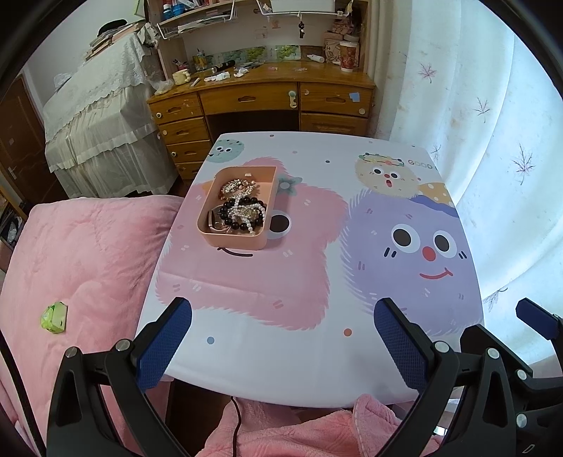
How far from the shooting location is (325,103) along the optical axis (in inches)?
32.94

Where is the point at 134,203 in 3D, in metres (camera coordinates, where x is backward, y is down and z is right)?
(-0.670, -0.132, -0.545)

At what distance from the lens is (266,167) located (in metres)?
0.44

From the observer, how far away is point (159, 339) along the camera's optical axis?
74 millimetres

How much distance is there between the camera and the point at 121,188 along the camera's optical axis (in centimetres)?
132.7

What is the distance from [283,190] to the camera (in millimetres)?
460

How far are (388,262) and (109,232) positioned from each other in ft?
2.78

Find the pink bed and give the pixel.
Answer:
[77,253]

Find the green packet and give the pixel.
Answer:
[55, 317]

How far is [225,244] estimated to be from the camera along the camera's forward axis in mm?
381

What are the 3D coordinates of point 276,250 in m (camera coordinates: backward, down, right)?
(-0.383, 0.021, -0.007)

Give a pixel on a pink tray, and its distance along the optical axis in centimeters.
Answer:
(235, 241), 36.8 centimeters

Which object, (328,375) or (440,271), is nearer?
(328,375)

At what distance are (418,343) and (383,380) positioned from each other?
0.27 m

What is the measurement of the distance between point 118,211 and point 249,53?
1.24 m

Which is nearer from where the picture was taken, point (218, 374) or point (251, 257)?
point (218, 374)

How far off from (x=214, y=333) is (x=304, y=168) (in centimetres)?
40.1

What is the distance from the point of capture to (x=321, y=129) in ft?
3.16

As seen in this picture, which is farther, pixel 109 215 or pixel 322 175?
pixel 109 215

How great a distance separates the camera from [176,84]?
34.96 inches

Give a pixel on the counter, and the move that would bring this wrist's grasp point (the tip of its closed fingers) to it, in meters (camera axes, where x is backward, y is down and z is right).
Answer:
(246, 352), offset (-0.161, 0.136, -0.050)
